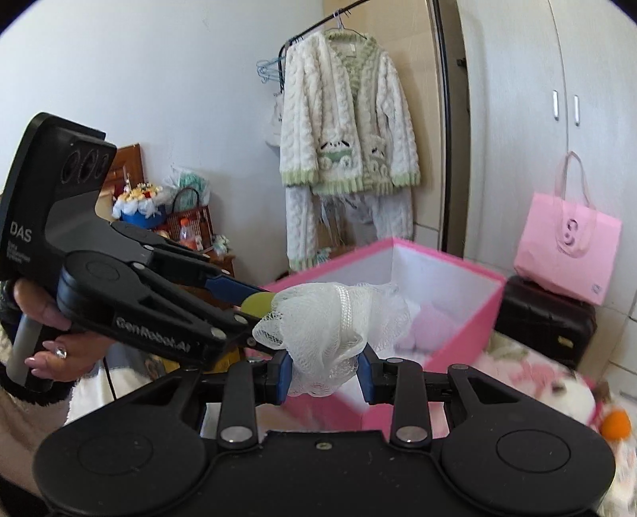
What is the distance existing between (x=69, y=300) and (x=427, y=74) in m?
1.317

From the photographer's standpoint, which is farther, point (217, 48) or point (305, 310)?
point (217, 48)

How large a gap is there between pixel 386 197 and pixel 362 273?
0.878 metres

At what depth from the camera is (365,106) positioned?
952mm

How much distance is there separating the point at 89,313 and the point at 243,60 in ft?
5.277

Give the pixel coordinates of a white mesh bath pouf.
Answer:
(333, 322)

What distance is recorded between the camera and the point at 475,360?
1.184 feet

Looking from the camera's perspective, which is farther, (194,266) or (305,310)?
(194,266)

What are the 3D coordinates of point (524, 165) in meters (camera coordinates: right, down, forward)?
(0.645, -0.378, 0.738)

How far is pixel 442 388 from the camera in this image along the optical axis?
85 millimetres

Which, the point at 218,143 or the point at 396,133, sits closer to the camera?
the point at 396,133

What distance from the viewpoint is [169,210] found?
1192 mm

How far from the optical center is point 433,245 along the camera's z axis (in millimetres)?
1265

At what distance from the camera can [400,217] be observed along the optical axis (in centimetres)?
126.2

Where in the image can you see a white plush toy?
(569, 398)

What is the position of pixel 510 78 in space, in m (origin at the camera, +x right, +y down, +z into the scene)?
(0.598, -0.654, 0.636)

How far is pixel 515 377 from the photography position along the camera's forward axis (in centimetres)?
32.4

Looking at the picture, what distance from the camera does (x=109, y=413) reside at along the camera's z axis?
0.053m

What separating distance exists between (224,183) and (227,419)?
1529mm
